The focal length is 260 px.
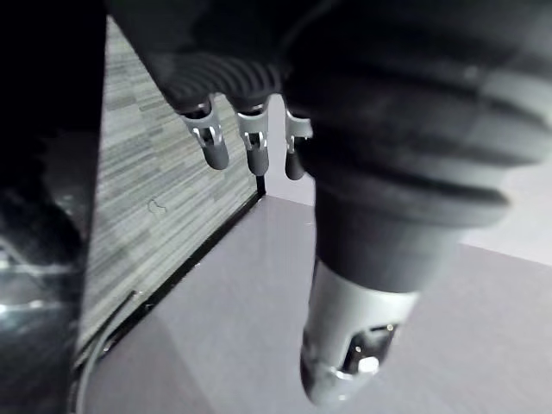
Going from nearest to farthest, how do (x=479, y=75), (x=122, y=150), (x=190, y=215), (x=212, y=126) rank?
(x=479, y=75) → (x=212, y=126) → (x=122, y=150) → (x=190, y=215)

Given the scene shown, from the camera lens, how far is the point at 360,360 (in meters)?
0.092

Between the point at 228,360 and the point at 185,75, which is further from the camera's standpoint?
the point at 228,360

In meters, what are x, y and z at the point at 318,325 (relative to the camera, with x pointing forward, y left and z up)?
(0.089, -0.012, -0.037)

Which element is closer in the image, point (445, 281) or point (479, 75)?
point (479, 75)

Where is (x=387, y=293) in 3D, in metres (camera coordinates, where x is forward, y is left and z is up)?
(0.073, -0.029, -0.022)

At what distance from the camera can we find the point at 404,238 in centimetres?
6.2

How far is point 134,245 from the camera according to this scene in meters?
0.758

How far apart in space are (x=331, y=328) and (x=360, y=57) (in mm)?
75

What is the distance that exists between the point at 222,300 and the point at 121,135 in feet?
1.833

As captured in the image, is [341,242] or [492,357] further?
[492,357]

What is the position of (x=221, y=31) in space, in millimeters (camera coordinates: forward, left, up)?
(64, 15, 45)

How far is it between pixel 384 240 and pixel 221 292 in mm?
888

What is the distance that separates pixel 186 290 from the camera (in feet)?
2.920

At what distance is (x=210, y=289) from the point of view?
2.927 feet

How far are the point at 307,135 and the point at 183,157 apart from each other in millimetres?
814

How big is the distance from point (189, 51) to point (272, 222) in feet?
3.554

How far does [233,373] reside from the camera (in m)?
0.691

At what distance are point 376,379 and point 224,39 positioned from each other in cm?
80.6

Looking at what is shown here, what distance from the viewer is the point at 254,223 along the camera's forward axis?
1150mm

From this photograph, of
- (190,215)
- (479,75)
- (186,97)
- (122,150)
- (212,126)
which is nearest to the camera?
(479,75)

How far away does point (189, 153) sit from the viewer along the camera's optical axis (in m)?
0.861

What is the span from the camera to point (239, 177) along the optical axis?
1.167m
